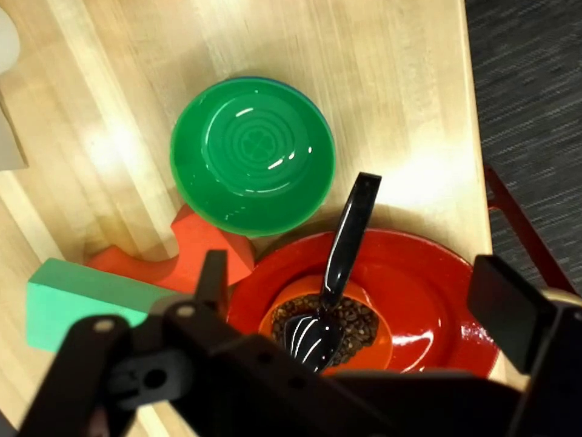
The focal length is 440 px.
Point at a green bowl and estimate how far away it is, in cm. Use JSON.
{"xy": [251, 153], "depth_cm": 35.8}
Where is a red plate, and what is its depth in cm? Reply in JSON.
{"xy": [413, 277], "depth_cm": 39.9}
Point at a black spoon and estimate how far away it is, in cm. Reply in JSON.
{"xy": [313, 331], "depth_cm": 40.0}
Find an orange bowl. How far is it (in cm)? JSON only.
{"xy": [373, 357], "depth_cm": 41.2}
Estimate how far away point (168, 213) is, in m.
0.404
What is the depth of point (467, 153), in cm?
35.2
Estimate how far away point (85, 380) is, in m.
0.087
